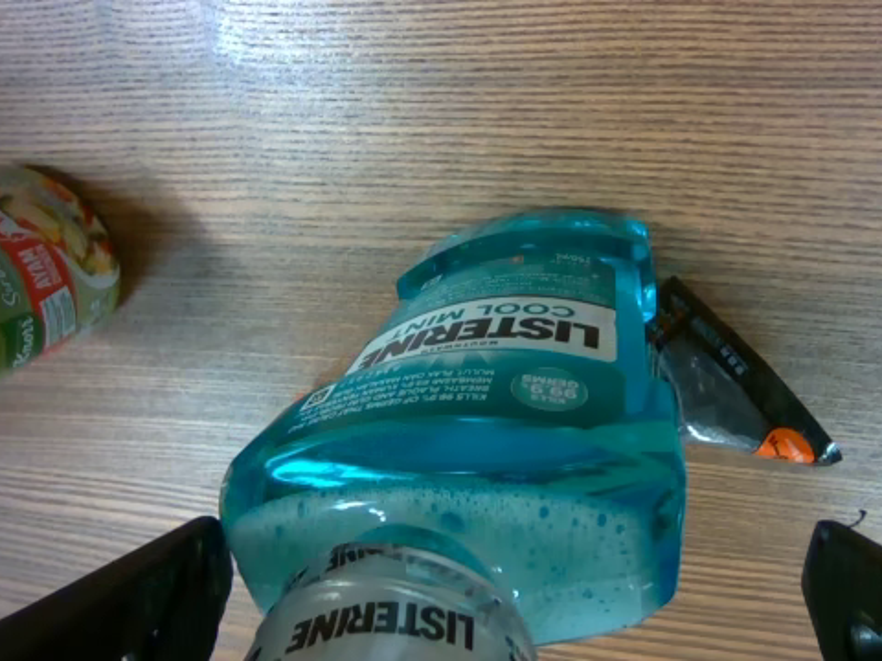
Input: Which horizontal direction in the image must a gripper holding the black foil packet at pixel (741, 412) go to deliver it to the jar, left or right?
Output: left
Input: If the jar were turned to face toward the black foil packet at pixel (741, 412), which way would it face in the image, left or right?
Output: right
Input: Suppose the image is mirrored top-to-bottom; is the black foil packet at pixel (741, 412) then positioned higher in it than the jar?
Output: yes
